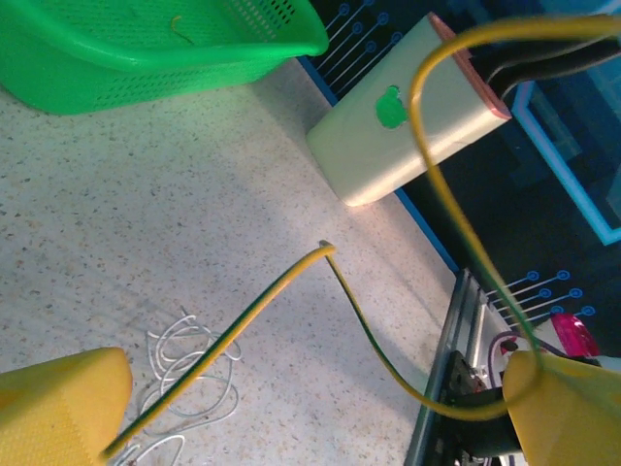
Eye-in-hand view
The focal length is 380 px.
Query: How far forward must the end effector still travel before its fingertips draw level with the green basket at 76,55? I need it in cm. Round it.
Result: 14
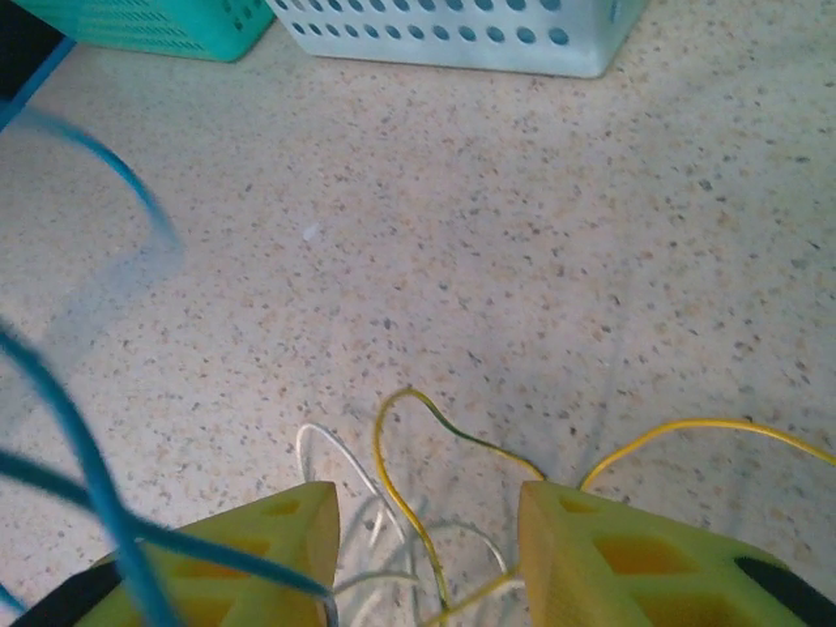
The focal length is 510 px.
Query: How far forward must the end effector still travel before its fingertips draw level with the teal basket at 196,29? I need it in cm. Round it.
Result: 30
